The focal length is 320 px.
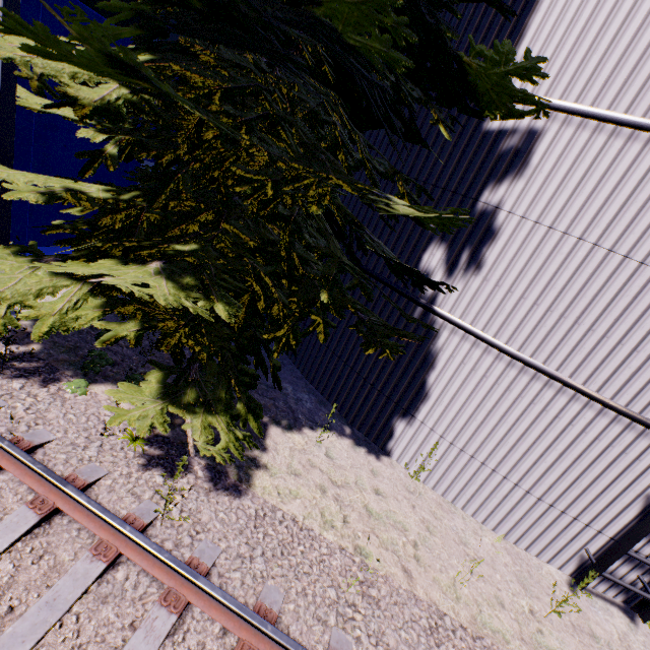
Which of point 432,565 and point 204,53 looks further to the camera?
point 432,565

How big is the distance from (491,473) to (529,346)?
2.19 meters

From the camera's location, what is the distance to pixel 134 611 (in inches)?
108

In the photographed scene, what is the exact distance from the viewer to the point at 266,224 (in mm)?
5734

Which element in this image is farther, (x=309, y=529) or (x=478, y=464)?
(x=478, y=464)

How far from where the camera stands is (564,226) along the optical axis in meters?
4.35

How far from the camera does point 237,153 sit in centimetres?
406

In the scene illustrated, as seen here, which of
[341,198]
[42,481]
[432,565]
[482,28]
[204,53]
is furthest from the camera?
[341,198]

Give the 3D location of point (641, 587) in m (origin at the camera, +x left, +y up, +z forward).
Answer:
(-4.93, -4.09, 5.06)

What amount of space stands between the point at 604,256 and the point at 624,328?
977mm

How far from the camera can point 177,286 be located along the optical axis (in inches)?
142

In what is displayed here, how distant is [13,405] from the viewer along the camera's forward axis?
3.90 meters

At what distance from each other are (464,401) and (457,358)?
0.72 metres

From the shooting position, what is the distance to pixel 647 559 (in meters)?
4.88

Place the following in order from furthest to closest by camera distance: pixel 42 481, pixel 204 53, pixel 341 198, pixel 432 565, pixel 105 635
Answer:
pixel 341 198 → pixel 432 565 → pixel 204 53 → pixel 42 481 → pixel 105 635

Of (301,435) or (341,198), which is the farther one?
(341,198)

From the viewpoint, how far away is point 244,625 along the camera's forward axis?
283 cm

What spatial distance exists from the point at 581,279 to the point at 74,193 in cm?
701

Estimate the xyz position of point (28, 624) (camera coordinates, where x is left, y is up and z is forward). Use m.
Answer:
(2.22, -2.24, 2.43)

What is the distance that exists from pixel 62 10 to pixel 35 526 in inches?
164

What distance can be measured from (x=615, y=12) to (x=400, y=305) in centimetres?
440

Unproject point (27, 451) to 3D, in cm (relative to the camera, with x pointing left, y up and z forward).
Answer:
(317, -135, 346)

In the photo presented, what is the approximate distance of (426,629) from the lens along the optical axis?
11.9ft
